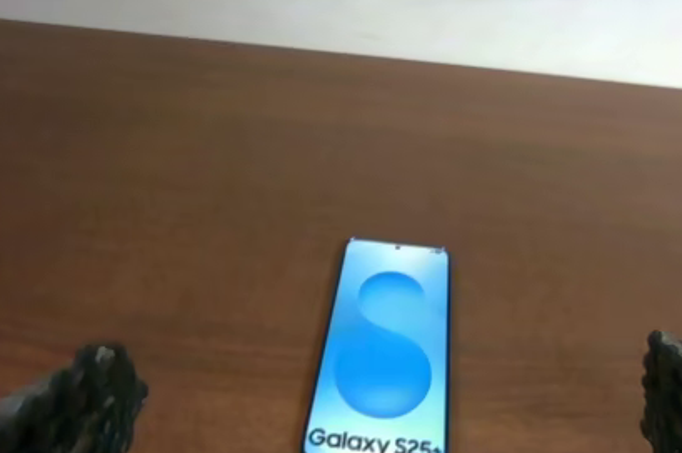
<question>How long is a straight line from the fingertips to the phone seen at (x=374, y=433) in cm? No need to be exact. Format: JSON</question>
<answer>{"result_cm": 21}</answer>
